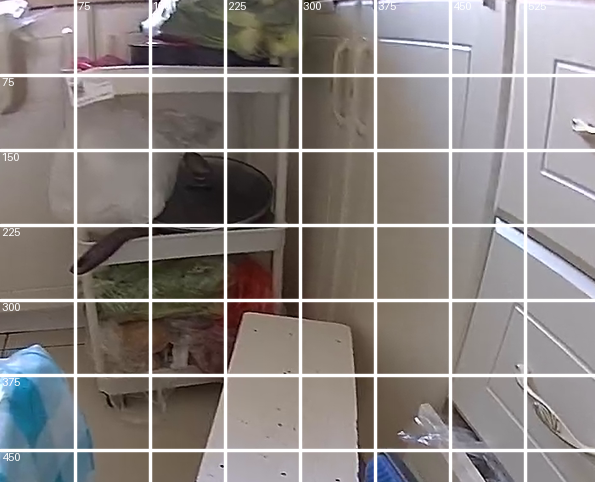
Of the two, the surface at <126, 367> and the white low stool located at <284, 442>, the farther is the surface at <126, 367>.
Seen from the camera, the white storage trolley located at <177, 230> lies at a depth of thirty-three inches.
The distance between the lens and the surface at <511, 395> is eighteen inches.
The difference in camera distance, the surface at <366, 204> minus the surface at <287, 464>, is ten inches.
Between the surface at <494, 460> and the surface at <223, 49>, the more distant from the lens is the surface at <223, 49>.
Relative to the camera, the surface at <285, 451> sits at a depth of twenty-one inches.
